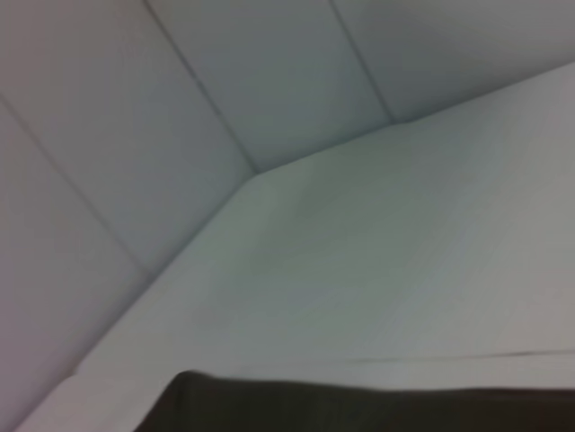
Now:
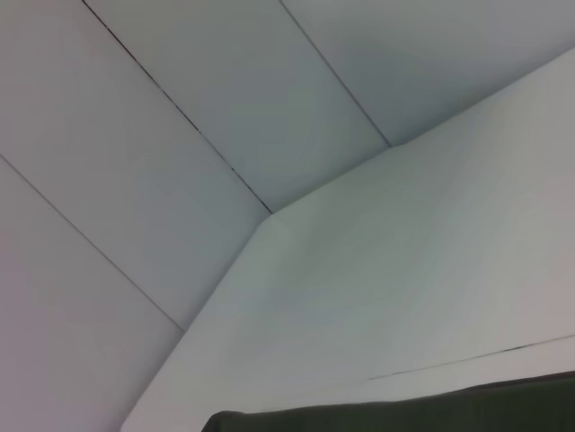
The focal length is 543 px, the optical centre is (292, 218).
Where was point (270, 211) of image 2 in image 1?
[256, 171]
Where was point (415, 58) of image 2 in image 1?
[438, 32]
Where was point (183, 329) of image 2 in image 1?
[150, 279]
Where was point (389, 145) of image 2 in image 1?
[394, 120]
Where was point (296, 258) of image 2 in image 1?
[281, 223]
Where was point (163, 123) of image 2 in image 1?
[158, 59]
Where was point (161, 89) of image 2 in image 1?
[160, 22]
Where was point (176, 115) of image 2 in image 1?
[172, 53]
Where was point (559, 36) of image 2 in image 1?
out of view
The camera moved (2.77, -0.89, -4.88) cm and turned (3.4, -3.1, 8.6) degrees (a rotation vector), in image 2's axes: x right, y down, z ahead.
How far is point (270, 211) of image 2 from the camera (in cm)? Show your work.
Same point in image 1: (256, 171)
Lens distortion: small
With the camera's turn undone = (256, 171) rotated by (-3.4, 3.1, -8.6) degrees = (281, 207)
Disparity in x = 281 − 270 = 11 px
Pixels from centre = 281 − 292 = -11 px
Depth = (focal length × move right − pixels from centre × move ahead) ÷ disparity = (543 × 2.77 − (-11) × (-4.88)) ÷ 11 = (1504.11 − 53.68) ÷ 11 = 1450.43 ÷ 11 = 131.9 cm
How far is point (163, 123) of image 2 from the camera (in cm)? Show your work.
Same point in image 1: (158, 59)
Lens distortion: small
With the camera's turn undone = (158, 59) rotated by (-3.4, 3.1, -8.6) degrees = (171, 114)
Disparity in y = 114 − 123 = -9 px, too small to triangulate
Depth by eye ≈ 118.7 cm
